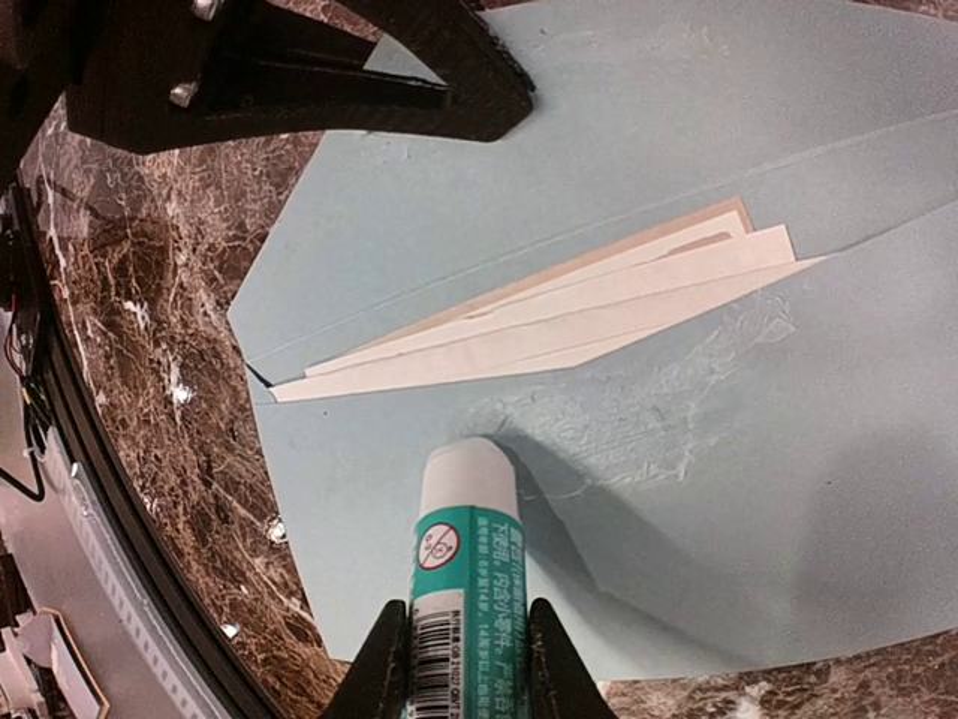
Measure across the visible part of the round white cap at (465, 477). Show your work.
True span ≈ 2.0 cm
Edges: (423, 477), (515, 479)
Span in the image = √((515 - 423)² + (479 - 477)²) = 92 px
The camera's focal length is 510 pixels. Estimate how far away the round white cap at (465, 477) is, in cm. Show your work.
Distance = focal length × true span / span in the image = 510 × 2.0 / 92 = 11.1 cm
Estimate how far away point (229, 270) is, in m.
0.17
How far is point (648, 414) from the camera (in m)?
0.10
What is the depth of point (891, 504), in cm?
7.9
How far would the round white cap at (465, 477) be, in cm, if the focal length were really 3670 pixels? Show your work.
Distance = focal length × true span / span in the image = 3670 × 2.0 / 92 = 79.8 cm
